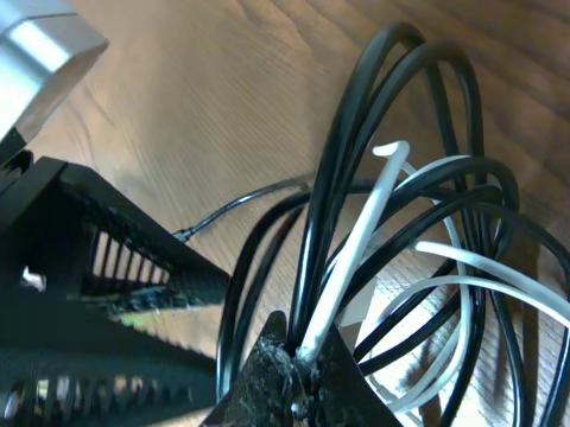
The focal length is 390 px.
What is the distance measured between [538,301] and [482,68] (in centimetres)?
10.1

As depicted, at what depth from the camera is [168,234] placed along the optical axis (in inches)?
6.14

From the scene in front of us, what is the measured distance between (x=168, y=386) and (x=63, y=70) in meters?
0.086

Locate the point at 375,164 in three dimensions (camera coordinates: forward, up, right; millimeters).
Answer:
(197, 25, 47)

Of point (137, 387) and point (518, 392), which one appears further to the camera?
point (518, 392)

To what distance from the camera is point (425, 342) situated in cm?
17.0

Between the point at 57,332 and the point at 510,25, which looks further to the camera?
the point at 510,25

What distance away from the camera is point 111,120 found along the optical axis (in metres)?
0.471

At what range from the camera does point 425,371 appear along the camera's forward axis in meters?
0.170

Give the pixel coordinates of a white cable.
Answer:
[353, 242]

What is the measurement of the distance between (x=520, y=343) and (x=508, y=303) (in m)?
0.016

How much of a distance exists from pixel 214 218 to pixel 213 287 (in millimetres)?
145

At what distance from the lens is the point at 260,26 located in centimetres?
28.2

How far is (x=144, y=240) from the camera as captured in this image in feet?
0.492

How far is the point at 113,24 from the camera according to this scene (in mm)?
493

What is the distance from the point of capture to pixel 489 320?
0.156m

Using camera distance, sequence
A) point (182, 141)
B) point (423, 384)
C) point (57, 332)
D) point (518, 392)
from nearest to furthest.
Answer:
1. point (57, 332)
2. point (518, 392)
3. point (423, 384)
4. point (182, 141)

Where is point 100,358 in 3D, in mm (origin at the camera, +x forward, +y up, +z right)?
(98, -37, -47)
